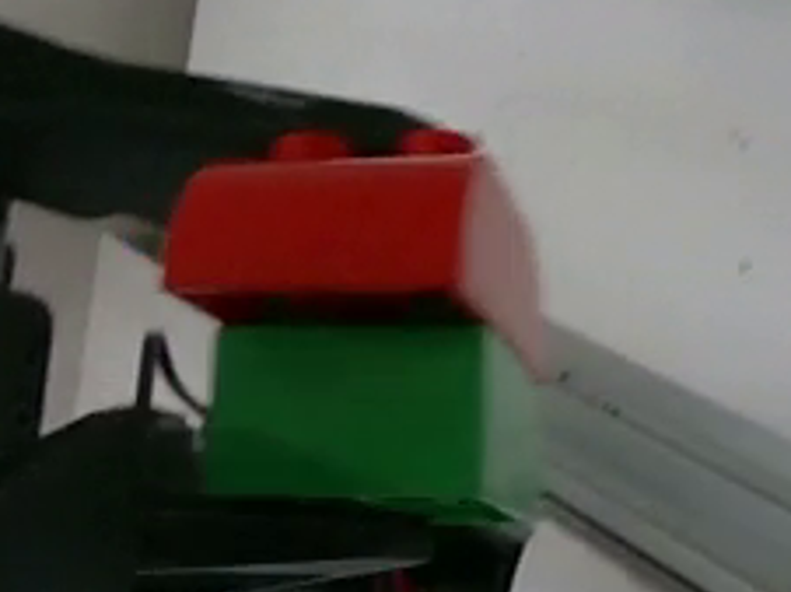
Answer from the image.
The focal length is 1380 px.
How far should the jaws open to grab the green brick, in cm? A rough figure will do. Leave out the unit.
2
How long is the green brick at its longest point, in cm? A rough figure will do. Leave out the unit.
4
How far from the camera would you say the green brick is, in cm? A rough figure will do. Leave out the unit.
15
